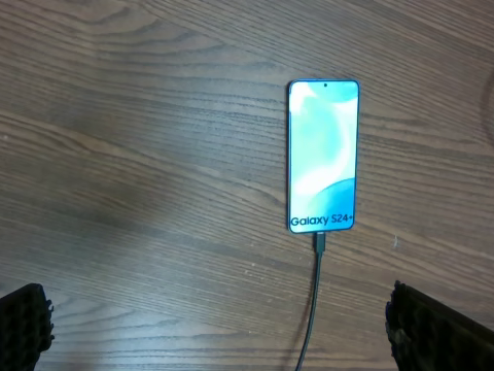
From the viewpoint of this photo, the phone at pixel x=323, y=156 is 34.5 cm away.
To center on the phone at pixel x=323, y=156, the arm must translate right.
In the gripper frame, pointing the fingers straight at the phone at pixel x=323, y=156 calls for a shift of 11.8 cm right and 5.2 cm down.
